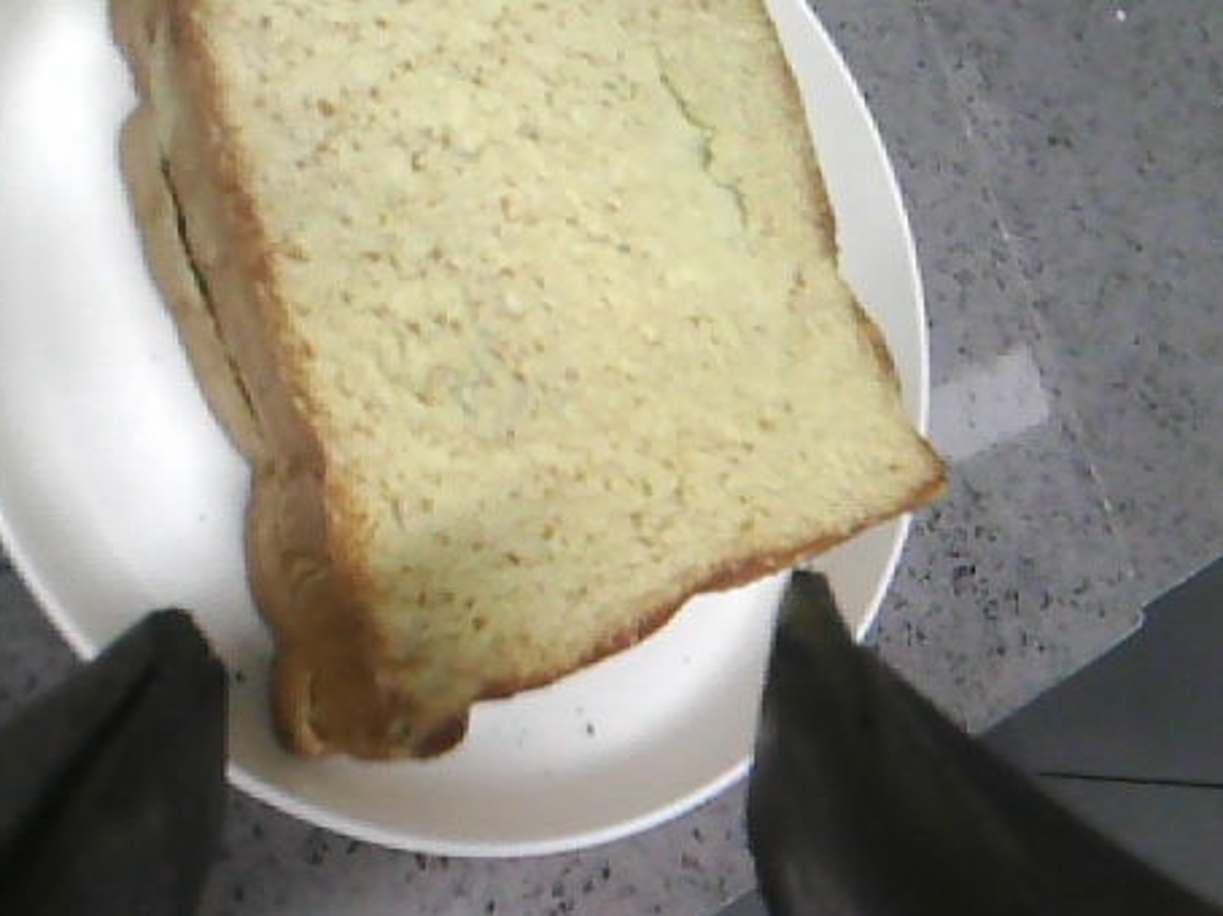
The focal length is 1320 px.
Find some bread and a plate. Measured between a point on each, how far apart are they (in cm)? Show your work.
Bread: at (542, 367), depth ≈ 19.3 cm
Plate: at (101, 462), depth ≈ 19.4 cm
Difference across the image ≈ 6.6 cm
Depth difference = 19.4 − 19.3 = 0.1 cm
Straight-line distance = √(difference across the image² + depth difference²) = √(6.6² + 0.1²) = 6.6 cm
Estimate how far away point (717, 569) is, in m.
0.207
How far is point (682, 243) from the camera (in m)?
0.213
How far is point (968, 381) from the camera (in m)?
0.296
